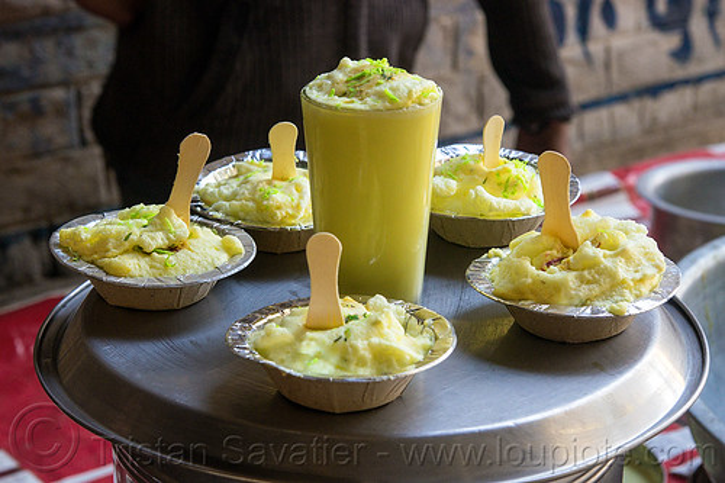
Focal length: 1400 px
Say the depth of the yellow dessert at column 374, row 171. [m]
~0.749 meters.
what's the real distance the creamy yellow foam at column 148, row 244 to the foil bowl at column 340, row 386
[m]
~0.172 meters.
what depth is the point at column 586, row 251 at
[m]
~0.756 meters.
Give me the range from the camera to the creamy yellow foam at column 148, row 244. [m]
~0.778 meters.
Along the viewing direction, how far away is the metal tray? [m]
~0.664 meters.
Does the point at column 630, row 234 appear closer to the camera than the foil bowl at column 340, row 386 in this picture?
No.
